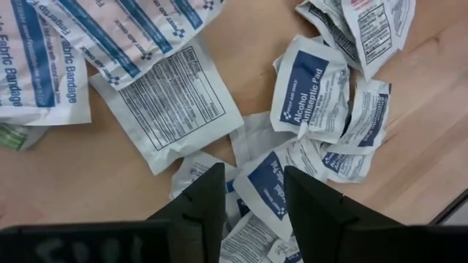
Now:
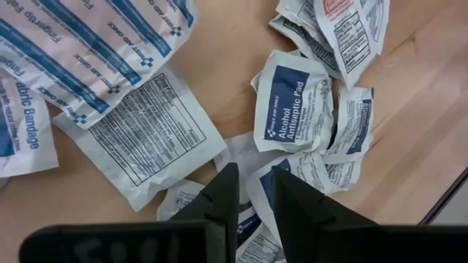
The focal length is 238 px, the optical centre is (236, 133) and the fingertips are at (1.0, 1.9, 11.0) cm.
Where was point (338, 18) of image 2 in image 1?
[364, 8]
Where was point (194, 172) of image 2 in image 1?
[210, 145]
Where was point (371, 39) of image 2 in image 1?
[394, 32]
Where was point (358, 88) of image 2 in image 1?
[376, 80]
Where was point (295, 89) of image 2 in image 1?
[314, 76]
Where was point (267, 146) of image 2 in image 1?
[282, 127]
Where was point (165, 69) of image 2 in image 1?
[194, 42]
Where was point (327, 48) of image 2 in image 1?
[349, 38]
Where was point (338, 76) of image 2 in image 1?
[357, 66]
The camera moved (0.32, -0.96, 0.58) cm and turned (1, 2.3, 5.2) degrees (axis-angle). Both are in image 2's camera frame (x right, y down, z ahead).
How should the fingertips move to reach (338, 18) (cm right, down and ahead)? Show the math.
Same point in image 1: (364, 8)
Lens distortion: small
Without the rotation = (364, 8) rotated by (-1, -2.3, -5.2) degrees = (340, 5)
Parallax in y = 5 - 18 = -13 px
Pixels from centre = 5 - 133 = -128 px
Depth = (focal length · move down - pixels from centre · move ahead) / parallax = (238 · (-0.96) - (-128) · 0.58) / (-13) = (-228.48 - (-74.24)) / (-13) = -154.24 / (-13) = 11.9 cm
Right of the camera ≈ 5.2 cm
Down from the camera ≈ -5.8 cm
From the fingertips = (right, down, depth) - fingertips = (5.2, -5.8, 11.9) - (1.0, 1.9, 11.0) = (4.2, -7.7, 0.9) cm
Between the fingers? no
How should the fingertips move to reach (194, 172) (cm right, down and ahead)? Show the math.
Same point in image 1: (210, 145)
Lens distortion: small
Without the rotation = (210, 145) rotated by (-1, -2.3, -5.2) degrees = (202, 152)
Parallax in y = 152 - 172 = -20 px
Pixels from centre = 152 - 133 = 19 px
Depth = (focal length · move down - pixels from centre · move ahead) / parallax = (238 · (-0.96) - 19 · 0.58) / (-20) = (-228.48 - 11.02) / (-20) = -239.5 / (-20) = 12.0 cm
Right of the camera = (x - centre x) · depth / focal length = (194 - 236) · 12.0 / 238 = -2.1 cm
Down from the camera = (y - centre y) · depth / focal length = (172 - 133) · 12.0 / 238 = 2.0 cm
From the fingertips = (right, down, depth) - fingertips = (-2.1, 2.0, 12.0) - (1.0, 1.9, 11.0) = (-3.1, 0.1, 1.0) cm
Between the fingers? maybe
